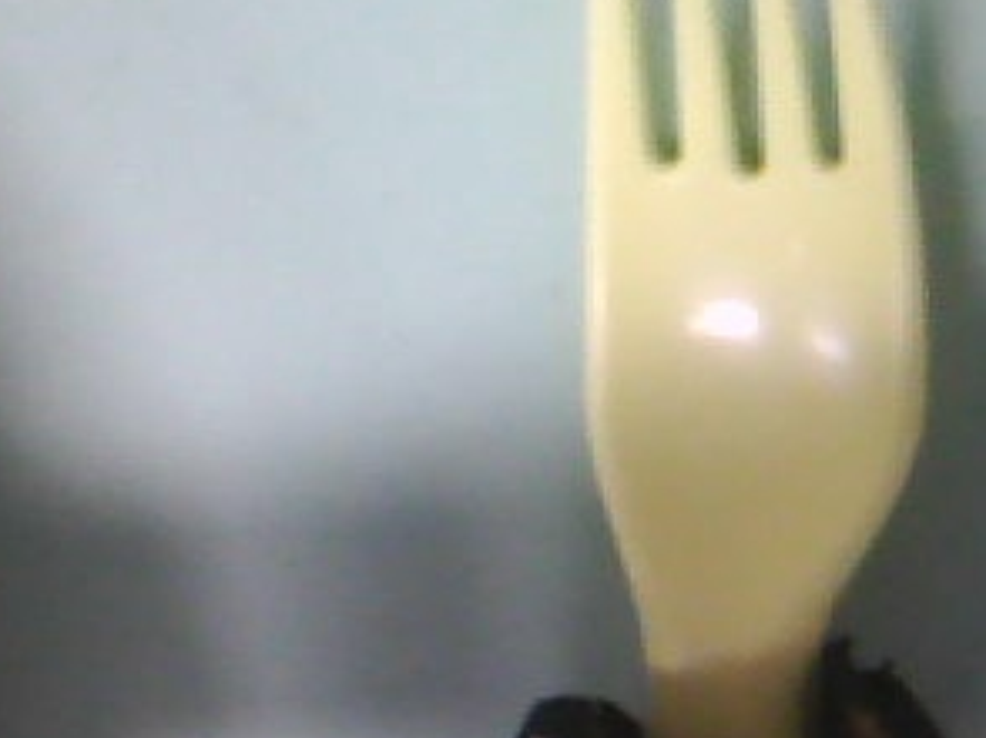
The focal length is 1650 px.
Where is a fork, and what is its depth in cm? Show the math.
Position in the image: (752, 280)
Endpoints: (605, 506), (890, 506)
Size in pixels = 890 - 605 = 285 px
Actual size ~ 2.0 cm
Depth = focal length * actual size / size in pixels = 1650 * 2.0 / 285 = 11.6 cm
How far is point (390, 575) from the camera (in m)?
0.13
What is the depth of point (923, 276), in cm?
12.2
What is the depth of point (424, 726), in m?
0.13
